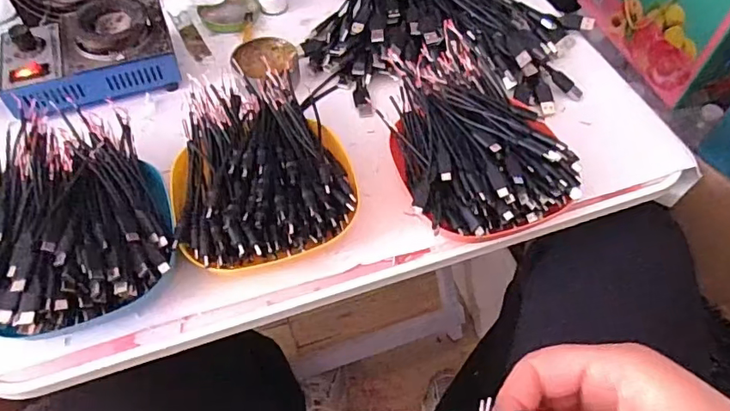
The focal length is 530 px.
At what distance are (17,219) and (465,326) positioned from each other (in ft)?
2.24

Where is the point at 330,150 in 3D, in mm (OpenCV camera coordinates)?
(-28, -44, 430)

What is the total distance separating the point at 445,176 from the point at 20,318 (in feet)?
0.96

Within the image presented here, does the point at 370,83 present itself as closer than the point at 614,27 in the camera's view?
Yes

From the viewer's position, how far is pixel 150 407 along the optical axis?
0.53 meters

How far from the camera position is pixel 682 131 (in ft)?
3.05

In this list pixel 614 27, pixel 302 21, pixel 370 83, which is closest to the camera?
pixel 370 83

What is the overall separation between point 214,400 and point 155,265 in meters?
0.31

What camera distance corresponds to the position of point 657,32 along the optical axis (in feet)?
2.86

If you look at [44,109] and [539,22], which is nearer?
[44,109]

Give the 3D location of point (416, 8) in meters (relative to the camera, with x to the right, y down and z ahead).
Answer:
(0.051, -0.196, 0.526)

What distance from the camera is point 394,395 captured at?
2.811ft

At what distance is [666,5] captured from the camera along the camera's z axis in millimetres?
842

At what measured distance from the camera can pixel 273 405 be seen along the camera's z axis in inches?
26.41

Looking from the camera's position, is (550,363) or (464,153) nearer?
(550,363)

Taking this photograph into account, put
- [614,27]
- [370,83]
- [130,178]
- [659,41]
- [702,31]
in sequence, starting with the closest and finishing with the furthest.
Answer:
[130,178]
[370,83]
[702,31]
[659,41]
[614,27]

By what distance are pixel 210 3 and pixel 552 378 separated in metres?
0.52

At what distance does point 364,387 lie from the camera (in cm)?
84.4

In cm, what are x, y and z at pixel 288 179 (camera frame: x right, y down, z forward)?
(-5.6, -1.9, 38.5)

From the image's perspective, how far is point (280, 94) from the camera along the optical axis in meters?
0.44

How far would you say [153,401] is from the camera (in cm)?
53.2

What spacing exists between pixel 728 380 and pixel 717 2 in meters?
0.52

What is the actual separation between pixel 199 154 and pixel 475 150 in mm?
214
